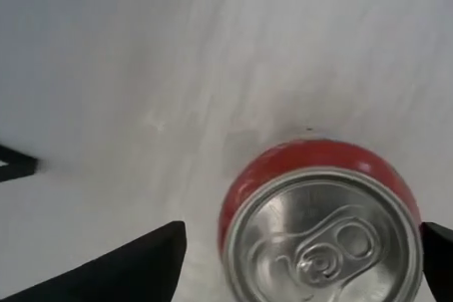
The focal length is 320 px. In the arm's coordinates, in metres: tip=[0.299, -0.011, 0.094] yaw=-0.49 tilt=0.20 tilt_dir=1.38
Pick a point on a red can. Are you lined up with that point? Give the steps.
Red can: pixel (320, 260)
Spot straight below the gripper: (290, 237)
Error right in the image ≈ 0.009 m
Error up in the image ≈ -0.003 m
Image right, in the arm's axes = (cos(yaw), sin(yaw)) = (cos(-0.49), sin(-0.49)) = (0.882, -0.471)
Image up, in the arm's axes = (-sin(yaw), cos(yaw)) = (0.471, 0.882)
Move = error right * image right + error up * image up = 0.009 * (0.882, -0.471) + (-0.003) * (0.471, 0.882) = (0.007, -0.007) m
New position = tip + move = (0.299, -0.011) + (0.007, -0.007) = (0.306, -0.018) m
Length of the move = sqrt(0.007^2 + (-0.007)^2) = 0.010 m
Lined up (within 0.02 m)? 0.010 < 0.02, so yes
